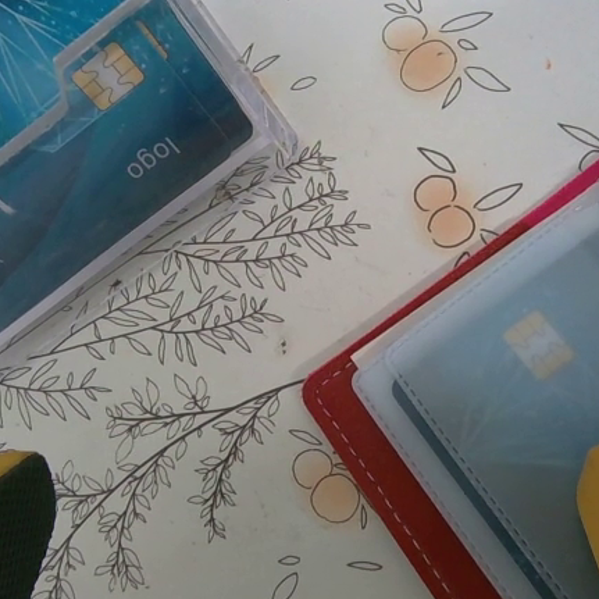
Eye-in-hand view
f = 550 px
### I need to line up with the sleeved card located at (541,356). How far sideways? Roughly is fine. Tell me briefly.
Approximately 4 cm right.

### To line the tool tip up with the sleeved card located at (541,356), do you move up or down in the image? Tell me briefly.
Up in the wrist-cam view.

### Report the depth value at the sleeved card located at (541,356). Roughly is fine. Tell me briefly.
Roughly 10 cm from the viewpoint.

